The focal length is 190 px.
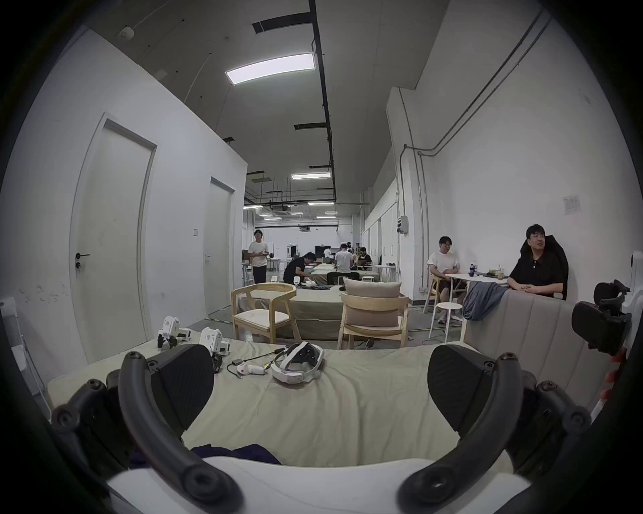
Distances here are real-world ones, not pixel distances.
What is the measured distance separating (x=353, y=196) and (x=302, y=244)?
341.2 centimetres

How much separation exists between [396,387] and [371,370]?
0.16m

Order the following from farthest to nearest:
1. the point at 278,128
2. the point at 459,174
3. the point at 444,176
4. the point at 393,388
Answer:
the point at 278,128 > the point at 444,176 > the point at 459,174 > the point at 393,388

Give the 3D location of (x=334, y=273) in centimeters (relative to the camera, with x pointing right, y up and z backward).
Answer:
(35.5, -44.1, -516.0)

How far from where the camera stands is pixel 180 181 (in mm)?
1932

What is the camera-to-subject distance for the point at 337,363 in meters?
0.85

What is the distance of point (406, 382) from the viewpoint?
0.64 m

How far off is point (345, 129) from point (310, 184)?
349.2cm

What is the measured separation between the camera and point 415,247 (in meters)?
3.48

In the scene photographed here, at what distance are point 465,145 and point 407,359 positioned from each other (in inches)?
132.13

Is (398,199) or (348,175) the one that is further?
(348,175)

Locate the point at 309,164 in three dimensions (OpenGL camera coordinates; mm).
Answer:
(-573, 4336, -8132)

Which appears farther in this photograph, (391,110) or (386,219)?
(386,219)

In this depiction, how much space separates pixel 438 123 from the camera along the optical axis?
109.88 inches

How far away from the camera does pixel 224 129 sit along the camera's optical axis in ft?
16.24

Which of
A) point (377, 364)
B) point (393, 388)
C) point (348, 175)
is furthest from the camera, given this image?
point (348, 175)

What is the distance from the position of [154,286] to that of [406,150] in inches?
195.99

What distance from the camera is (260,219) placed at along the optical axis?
27.710ft

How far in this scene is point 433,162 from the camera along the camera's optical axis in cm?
335.9

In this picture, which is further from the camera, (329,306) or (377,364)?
(329,306)

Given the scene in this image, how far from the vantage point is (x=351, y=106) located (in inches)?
172.34

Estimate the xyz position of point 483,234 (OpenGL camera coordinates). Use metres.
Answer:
(2.331, 0.337, -2.095)

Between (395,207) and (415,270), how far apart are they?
1.91m
